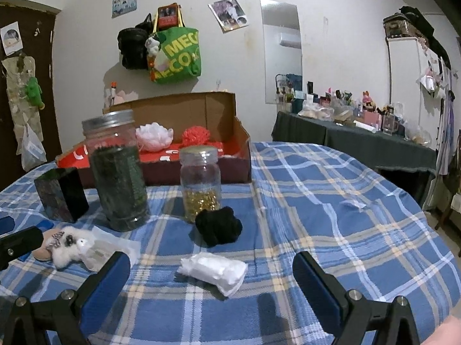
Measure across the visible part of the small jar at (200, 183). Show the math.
Physical span ≈ 4.1 cm
Endpoints: (181, 185), (220, 181)
Span in pixels = √((220 - 181)² + (185 - 181)²) = 39 px
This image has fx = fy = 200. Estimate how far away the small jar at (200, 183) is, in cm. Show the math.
Depth = focal length · physical span / span in pixels = 200 · 4.1 / 39 = 21.0 cm
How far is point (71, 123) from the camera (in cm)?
128.3
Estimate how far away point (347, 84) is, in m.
1.121
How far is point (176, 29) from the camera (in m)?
0.878
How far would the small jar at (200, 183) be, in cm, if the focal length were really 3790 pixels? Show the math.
Depth = focal length · physical span / span in pixels = 3790 · 4.1 / 39 = 398.4 cm
